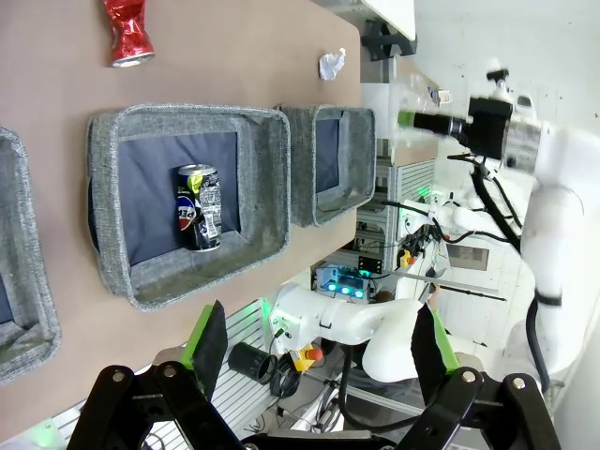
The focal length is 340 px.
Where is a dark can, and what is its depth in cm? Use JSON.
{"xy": [199, 187], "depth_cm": 42.4}
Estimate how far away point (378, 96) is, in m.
1.649
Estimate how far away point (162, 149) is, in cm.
40.7
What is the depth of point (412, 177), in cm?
199.7
